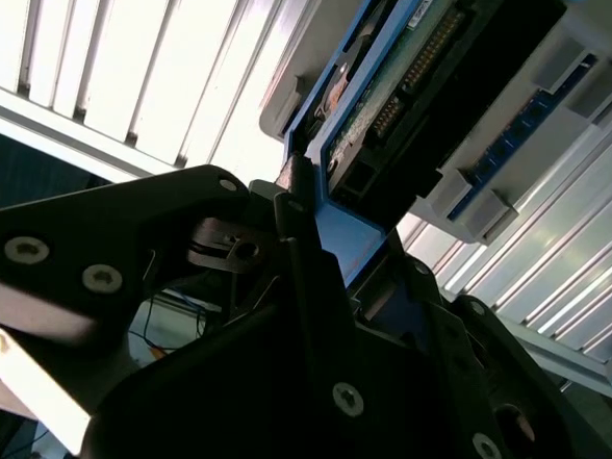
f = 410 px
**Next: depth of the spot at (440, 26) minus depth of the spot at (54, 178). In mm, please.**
-1123

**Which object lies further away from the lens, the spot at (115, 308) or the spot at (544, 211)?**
spot at (544, 211)

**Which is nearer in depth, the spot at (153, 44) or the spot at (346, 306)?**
spot at (346, 306)

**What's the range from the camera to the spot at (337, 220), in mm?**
124

